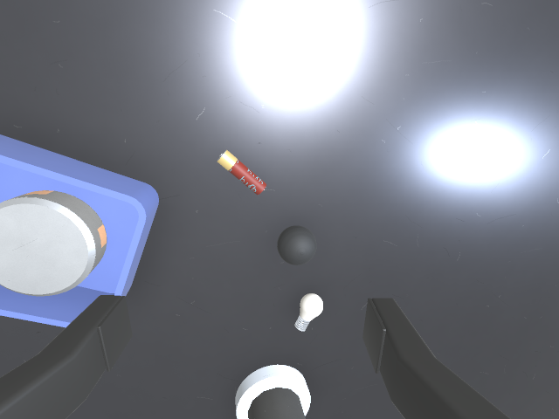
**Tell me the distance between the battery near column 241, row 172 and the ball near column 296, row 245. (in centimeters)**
8.6

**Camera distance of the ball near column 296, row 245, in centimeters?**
27.8

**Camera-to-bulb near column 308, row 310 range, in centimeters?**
31.7

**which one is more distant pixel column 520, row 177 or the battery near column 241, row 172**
pixel column 520, row 177

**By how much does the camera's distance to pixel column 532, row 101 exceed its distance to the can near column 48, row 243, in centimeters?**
9.8

